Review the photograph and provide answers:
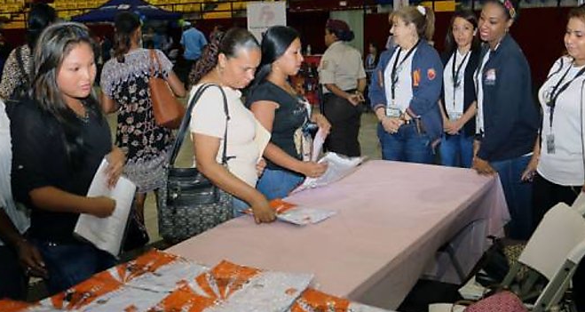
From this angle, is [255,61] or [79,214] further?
[255,61]

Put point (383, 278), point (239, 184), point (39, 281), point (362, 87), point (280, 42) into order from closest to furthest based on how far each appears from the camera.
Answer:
point (383, 278), point (239, 184), point (280, 42), point (39, 281), point (362, 87)

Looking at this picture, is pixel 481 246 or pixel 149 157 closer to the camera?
pixel 481 246

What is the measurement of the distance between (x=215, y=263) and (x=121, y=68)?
1937mm

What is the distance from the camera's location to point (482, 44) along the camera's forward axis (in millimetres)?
3626

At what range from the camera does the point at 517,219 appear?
3261 millimetres

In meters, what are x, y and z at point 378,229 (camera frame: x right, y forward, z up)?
(0.30, 2.19, -0.25)

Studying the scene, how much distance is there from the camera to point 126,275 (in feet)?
5.46

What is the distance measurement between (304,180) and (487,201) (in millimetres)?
864

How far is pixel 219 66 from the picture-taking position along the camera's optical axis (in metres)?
2.40

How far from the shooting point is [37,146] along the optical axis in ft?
6.01

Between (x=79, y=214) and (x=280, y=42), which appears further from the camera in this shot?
(x=280, y=42)

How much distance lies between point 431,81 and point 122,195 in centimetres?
212

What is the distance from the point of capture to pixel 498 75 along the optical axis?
3.08 metres

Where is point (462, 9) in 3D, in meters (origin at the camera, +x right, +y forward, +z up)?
(1.04, 3.85, 0.89)

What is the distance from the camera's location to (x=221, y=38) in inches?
95.9

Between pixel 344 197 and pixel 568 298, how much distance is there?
104cm

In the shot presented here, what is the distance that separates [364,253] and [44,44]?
1132 millimetres

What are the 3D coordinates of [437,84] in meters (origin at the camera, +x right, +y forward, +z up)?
(0.82, 3.57, 0.41)

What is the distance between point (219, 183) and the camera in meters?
2.24

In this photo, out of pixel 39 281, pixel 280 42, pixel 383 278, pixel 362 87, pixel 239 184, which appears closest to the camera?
pixel 383 278

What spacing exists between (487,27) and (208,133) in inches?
65.8

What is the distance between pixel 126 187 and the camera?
1.98 m
